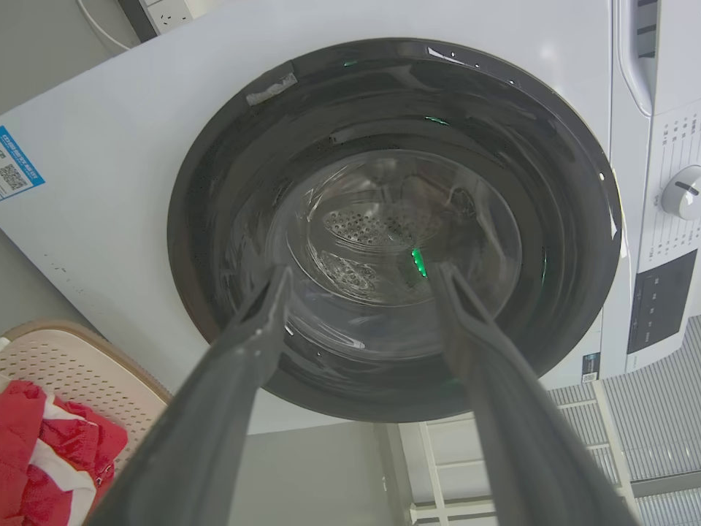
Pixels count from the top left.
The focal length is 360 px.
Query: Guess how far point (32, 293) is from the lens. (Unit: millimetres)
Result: 505 millimetres
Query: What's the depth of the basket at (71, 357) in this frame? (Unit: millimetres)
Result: 430 millimetres
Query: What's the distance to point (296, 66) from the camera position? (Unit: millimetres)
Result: 305 millimetres
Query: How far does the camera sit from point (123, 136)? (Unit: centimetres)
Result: 38.5 centimetres
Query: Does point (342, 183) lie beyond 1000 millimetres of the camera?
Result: no
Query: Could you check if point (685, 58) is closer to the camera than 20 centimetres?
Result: no
